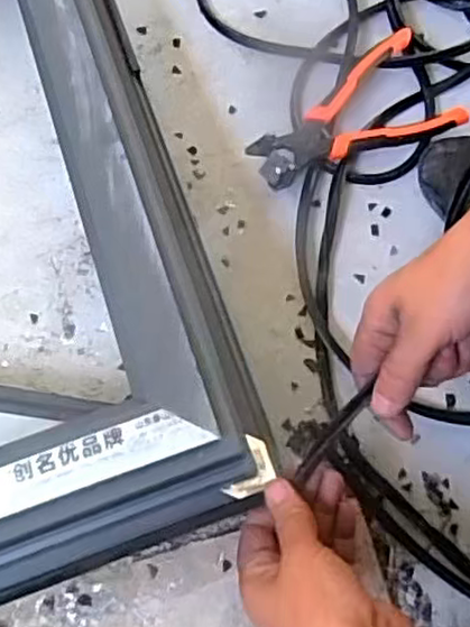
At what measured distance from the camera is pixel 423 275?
0.396m

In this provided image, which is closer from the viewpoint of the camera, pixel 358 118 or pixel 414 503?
pixel 414 503

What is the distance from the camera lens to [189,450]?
0.404 meters

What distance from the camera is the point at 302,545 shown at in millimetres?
415

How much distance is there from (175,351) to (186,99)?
27.0 centimetres

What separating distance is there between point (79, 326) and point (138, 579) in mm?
181

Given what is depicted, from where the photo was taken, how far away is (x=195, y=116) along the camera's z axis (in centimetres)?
59.9

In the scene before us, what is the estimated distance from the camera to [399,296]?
400mm

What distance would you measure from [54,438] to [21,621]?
16.6cm

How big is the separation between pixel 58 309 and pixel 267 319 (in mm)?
159

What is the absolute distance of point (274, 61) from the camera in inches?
23.79

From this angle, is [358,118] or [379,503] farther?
[358,118]

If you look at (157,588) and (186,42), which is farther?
(186,42)

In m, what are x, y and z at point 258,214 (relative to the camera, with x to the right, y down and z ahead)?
(0.019, -0.078, 0.578)

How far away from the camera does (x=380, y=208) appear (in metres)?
0.580

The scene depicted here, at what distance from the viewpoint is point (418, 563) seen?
1.708 ft

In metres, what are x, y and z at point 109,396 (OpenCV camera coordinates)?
(-0.092, 0.060, 0.549)

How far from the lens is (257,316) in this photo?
0.564 meters

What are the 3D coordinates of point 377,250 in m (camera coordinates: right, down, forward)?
(0.111, -0.049, 0.572)

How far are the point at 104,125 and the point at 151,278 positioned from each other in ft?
0.376

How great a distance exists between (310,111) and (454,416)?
9.99 inches
